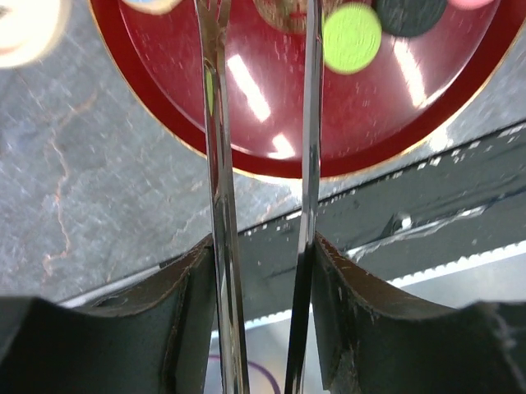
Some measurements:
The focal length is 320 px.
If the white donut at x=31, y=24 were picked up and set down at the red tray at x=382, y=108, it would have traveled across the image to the right.
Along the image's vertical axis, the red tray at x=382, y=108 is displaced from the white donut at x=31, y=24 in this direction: down.
